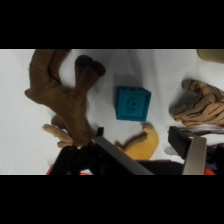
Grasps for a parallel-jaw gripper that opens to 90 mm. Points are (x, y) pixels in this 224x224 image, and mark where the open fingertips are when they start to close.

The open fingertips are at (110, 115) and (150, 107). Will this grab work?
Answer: Yes

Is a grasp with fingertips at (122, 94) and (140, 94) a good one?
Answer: No

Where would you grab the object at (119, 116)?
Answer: [[109, 99], [151, 105]]

